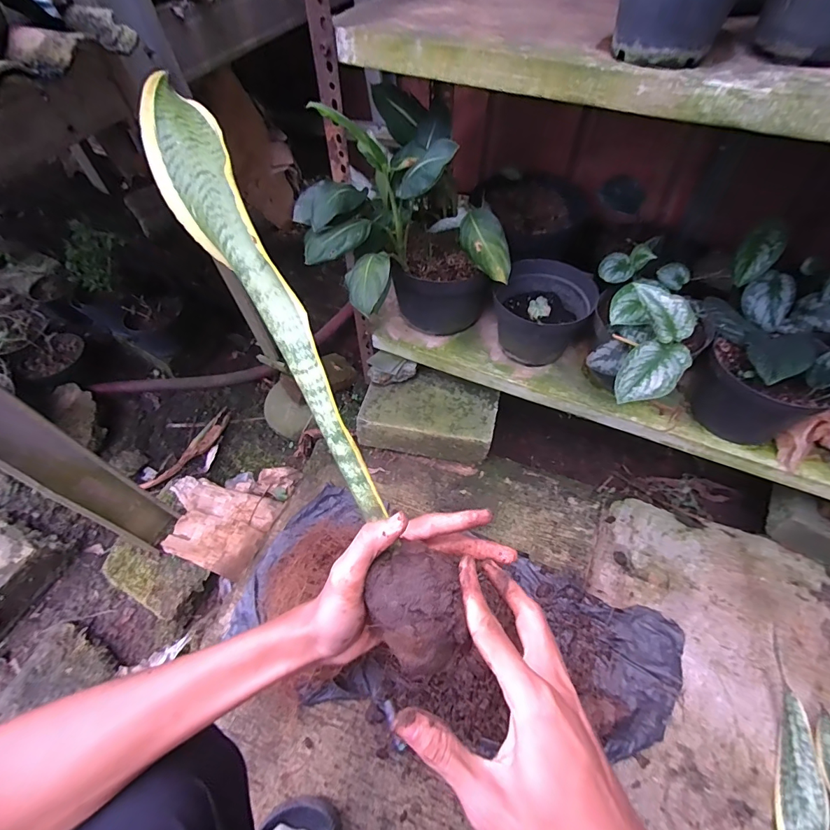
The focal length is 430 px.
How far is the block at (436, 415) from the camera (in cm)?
86.6
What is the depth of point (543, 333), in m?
0.678
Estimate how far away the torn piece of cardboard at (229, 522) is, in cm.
79.6
